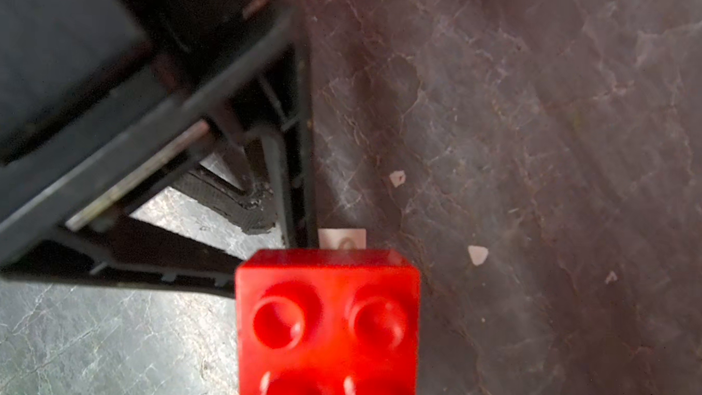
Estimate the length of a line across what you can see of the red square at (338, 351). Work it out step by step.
Physical span ≈ 3.1 cm
Endpoints: (238, 351), (417, 351)
Span in the image = 417 − 238 = 179 px
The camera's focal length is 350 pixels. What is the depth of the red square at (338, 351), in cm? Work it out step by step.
Depth = focal length × physical span ÷ span in the image = 350 × 3.1 ÷ 179 = 6.1 cm
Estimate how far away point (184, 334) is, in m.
0.163
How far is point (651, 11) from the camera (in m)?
0.155
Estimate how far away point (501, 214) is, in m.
0.158
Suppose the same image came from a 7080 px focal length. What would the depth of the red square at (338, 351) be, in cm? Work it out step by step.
Depth = focal length × physical span ÷ span in the image = 7080 × 3.1 ÷ 179 = 122.6 cm
